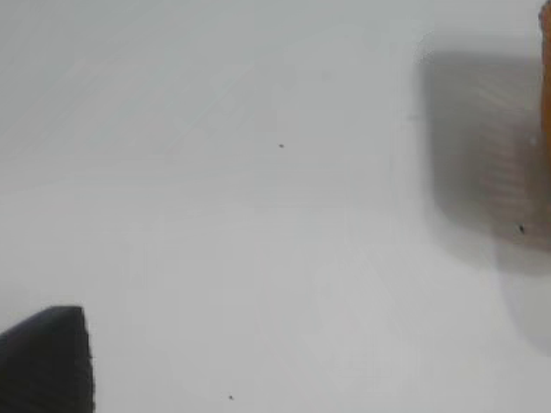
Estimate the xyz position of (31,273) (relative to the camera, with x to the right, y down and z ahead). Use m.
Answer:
(-0.137, 0.038, 0.431)

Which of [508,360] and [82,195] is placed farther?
[82,195]

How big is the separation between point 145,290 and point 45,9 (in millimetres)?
265

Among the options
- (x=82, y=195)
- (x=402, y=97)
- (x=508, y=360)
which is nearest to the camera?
(x=508, y=360)

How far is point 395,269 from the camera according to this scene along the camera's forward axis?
43.6cm

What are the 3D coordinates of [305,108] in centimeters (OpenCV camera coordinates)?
(2.2, -6.9, 51.6)

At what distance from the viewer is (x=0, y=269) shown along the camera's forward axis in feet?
1.418

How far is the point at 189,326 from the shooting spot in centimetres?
41.1

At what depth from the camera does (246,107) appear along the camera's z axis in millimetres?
516

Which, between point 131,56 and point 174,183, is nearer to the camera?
point 174,183

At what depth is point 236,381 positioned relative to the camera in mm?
392

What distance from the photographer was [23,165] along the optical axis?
0.479 m

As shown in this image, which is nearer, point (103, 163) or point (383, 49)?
point (103, 163)

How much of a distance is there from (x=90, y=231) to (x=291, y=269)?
0.122m

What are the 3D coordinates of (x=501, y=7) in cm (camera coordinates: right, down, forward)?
(18.9, -16.7, 59.5)

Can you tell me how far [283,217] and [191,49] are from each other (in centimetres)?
16.7

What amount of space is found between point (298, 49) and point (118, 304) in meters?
0.244

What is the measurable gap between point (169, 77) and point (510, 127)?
0.814 ft

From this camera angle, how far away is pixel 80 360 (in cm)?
12.3

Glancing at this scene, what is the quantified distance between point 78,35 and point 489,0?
33.1 cm

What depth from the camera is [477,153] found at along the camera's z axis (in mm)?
495

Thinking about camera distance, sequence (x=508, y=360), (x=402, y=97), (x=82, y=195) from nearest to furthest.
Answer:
(x=508, y=360), (x=82, y=195), (x=402, y=97)

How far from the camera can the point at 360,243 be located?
44.6 cm
